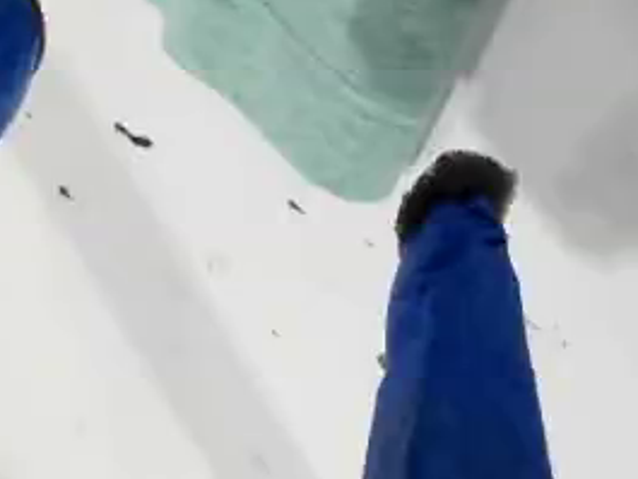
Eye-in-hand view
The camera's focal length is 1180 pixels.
(1) If you stretched a string from pixel (540, 138) straight to pixel (434, 15), how long would it be? A rough figure will do.
Solution: About 3 cm
(2) Find the distance between pixel (501, 10) and the camera. A rough figure will do.
Solution: About 21 cm
(3) Camera-to-pixel (636, 234) range? A rough figure will do.
Solution: About 21 cm
